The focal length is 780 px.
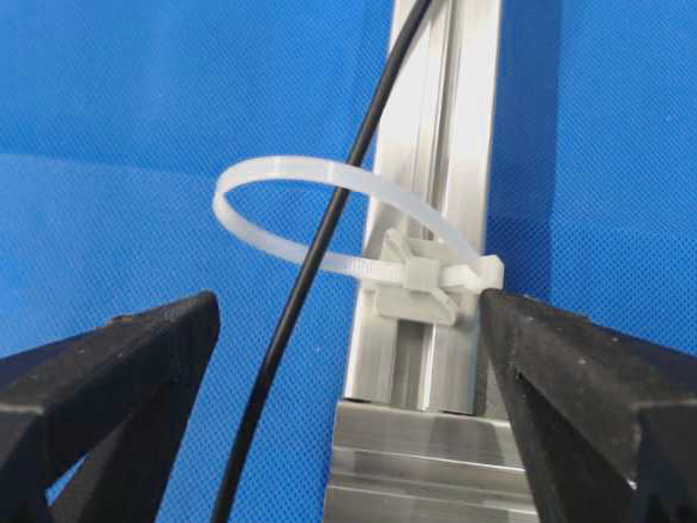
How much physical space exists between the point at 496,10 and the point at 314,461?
0.426 feet

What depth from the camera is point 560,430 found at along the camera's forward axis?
12.5 centimetres

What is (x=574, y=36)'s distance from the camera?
0.799ft

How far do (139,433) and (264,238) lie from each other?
0.057m

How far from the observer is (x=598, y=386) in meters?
0.095

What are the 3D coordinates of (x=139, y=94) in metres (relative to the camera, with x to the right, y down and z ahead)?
(-0.063, -0.050, 0.237)

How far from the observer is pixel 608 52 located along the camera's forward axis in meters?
0.241

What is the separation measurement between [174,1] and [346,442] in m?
0.155

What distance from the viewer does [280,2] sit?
0.250 metres

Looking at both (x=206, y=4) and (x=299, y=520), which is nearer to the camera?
(x=299, y=520)

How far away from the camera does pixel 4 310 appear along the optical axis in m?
0.211

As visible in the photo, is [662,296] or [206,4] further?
[206,4]

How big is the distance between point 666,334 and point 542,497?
100 millimetres

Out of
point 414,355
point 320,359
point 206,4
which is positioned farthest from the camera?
point 206,4

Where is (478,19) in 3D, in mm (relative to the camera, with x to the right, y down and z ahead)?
(35, -66, 213)

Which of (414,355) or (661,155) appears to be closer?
(414,355)

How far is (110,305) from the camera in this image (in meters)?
0.211

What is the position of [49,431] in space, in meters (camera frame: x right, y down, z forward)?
(-0.032, 0.018, 0.083)

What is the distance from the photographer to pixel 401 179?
19.4 centimetres

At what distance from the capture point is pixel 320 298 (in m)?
0.211

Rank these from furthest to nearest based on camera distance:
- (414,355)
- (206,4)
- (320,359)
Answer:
(206,4) > (320,359) > (414,355)

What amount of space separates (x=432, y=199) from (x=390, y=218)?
0.014m

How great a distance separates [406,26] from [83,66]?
0.331 feet
